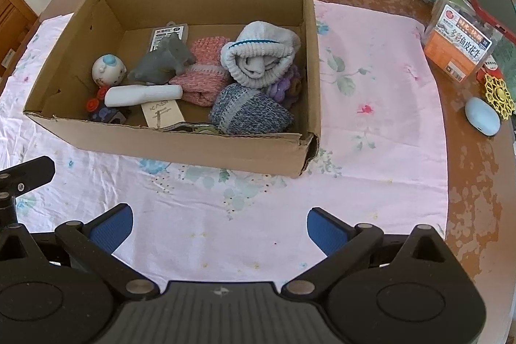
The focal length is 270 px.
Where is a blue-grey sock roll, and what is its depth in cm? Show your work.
Position in the image: (251, 111)
Endpoints: (214, 103), (288, 127)
Apparent size = sqrt((288 - 214)^2 + (127 - 103)^2) = 78 px
Real size: about 7.9 cm
Distance from the camera = focal length * real size / apparent size = 270 * 7.9 / 78 = 27.3 cm
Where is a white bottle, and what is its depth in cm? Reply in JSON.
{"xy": [142, 96], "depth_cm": 29.5}
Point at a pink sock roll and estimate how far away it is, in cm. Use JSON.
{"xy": [198, 74], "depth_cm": 29.9}
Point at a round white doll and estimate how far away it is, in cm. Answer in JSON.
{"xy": [109, 70], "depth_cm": 32.2}
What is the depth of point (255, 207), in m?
0.27
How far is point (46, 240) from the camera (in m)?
0.07
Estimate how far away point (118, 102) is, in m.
0.30
